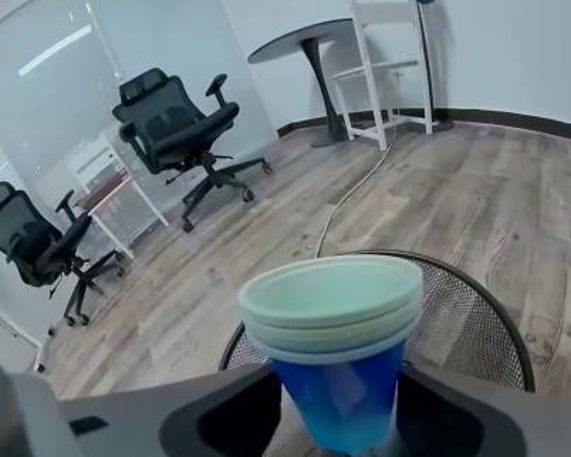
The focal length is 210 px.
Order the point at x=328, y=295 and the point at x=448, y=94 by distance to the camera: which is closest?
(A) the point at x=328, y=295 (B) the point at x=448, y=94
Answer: A
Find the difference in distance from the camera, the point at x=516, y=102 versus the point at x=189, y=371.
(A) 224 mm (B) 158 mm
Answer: A
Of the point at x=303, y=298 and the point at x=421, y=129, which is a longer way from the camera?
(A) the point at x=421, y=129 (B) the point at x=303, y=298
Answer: A
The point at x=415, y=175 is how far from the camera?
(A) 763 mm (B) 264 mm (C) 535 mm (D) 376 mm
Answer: A
